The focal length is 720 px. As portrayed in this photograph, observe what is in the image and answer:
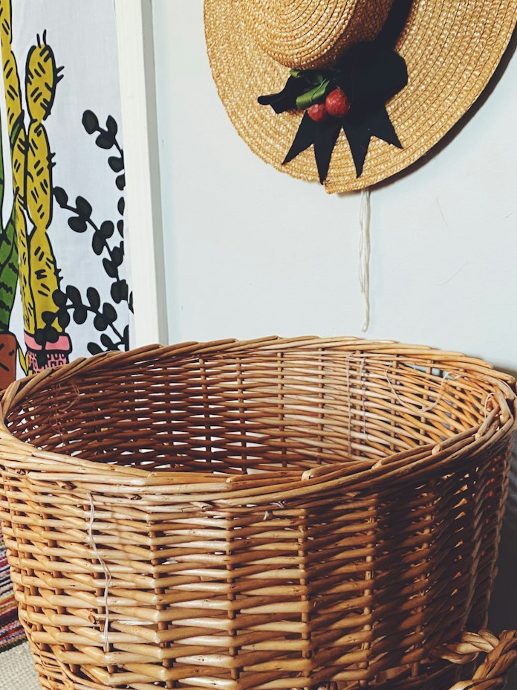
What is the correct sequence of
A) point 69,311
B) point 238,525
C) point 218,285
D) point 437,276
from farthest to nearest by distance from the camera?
point 69,311 > point 218,285 > point 437,276 > point 238,525

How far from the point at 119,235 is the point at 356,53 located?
1.98 feet

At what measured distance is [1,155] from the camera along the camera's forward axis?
149 cm

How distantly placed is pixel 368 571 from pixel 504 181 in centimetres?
46

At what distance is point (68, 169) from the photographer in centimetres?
132

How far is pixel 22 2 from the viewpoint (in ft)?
4.29

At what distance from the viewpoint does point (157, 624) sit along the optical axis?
1.56 feet

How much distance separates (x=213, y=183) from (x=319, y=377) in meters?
0.35

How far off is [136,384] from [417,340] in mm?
338

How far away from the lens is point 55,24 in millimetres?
1270

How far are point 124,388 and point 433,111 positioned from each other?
46 centimetres

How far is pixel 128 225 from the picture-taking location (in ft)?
3.79

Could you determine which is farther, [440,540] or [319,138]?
[319,138]

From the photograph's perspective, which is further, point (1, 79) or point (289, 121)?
point (1, 79)

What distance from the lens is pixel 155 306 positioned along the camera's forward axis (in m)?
1.13

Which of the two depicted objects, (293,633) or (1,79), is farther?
(1,79)

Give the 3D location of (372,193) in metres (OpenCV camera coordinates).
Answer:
(0.13, -0.18, 0.87)

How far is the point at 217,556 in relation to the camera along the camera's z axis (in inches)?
17.9

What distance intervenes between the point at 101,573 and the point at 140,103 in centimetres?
81

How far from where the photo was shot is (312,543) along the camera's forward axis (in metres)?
0.46

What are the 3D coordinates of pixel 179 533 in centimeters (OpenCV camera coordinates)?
(-5, 12, 45)

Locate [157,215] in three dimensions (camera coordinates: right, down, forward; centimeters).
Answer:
(-16, -20, 112)

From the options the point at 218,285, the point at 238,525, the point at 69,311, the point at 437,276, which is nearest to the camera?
the point at 238,525
